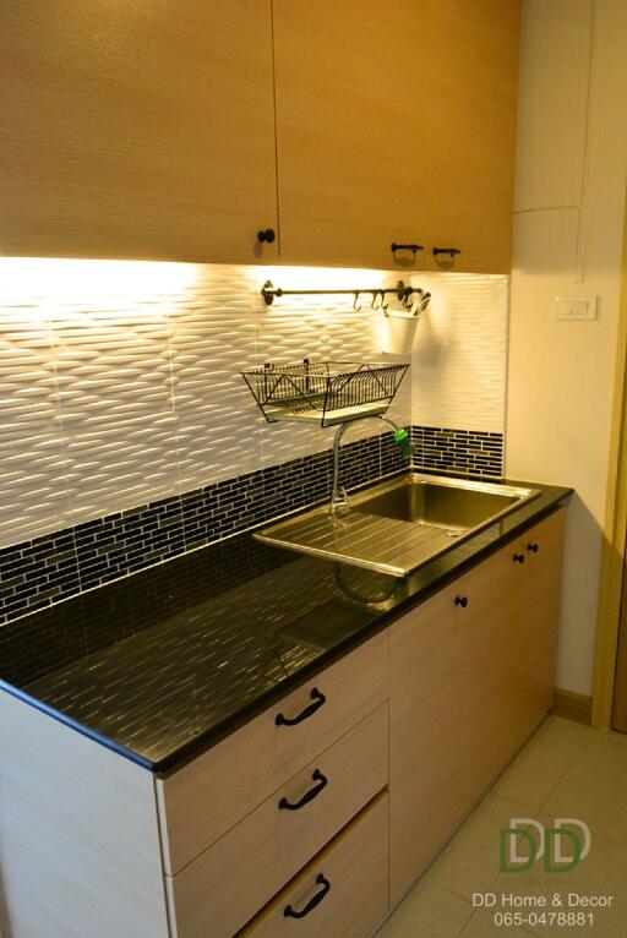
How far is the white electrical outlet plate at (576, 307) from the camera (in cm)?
227.5
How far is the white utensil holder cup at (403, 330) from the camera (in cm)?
221.7
